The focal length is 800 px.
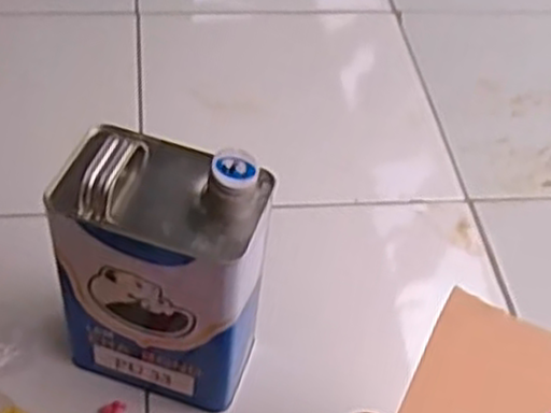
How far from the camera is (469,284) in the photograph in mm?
889

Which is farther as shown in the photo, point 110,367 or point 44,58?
point 44,58

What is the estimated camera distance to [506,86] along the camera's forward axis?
3.662 feet

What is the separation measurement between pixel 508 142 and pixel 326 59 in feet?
0.892

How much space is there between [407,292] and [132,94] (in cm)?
43.8

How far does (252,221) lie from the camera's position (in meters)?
0.621

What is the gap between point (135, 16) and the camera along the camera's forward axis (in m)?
1.136

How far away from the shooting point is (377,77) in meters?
1.093

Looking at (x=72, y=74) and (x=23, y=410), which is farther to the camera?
(x=72, y=74)

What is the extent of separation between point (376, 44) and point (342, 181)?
26.5cm

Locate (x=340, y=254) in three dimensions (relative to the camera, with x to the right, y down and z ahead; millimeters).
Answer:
(75, 55, 924)

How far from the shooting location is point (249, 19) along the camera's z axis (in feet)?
3.810

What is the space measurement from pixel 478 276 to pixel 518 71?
1.259ft

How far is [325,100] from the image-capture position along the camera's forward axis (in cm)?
106.5

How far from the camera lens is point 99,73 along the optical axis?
1054 mm

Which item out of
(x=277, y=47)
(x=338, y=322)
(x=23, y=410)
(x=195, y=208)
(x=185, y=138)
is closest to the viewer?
(x=195, y=208)

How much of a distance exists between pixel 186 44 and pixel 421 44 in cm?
33.6

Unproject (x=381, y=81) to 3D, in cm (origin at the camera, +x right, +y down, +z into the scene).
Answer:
(14.4, -17.2, 109.2)

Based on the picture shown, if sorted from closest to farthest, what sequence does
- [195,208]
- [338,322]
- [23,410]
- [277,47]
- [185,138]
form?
[195,208] < [23,410] < [338,322] < [185,138] < [277,47]

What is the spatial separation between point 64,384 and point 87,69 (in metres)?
0.469

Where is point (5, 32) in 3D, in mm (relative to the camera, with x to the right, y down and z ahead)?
(-378, -244, 1099)

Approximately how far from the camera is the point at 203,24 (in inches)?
45.10

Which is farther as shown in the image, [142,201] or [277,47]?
[277,47]
